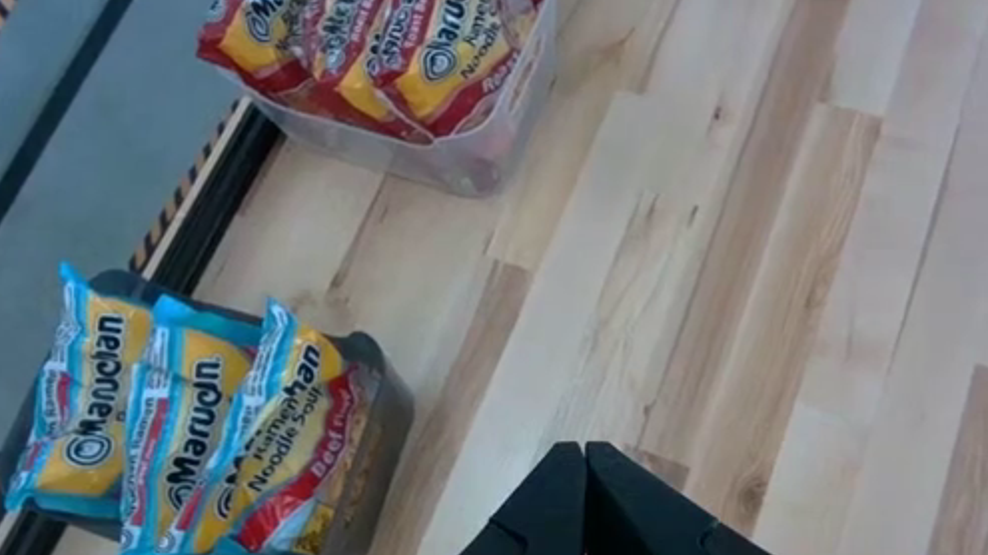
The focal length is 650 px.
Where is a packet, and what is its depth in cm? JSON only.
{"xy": [70, 462], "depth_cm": 33.3}
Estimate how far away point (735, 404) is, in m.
0.385
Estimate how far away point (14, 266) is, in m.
1.499
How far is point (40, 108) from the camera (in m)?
1.624
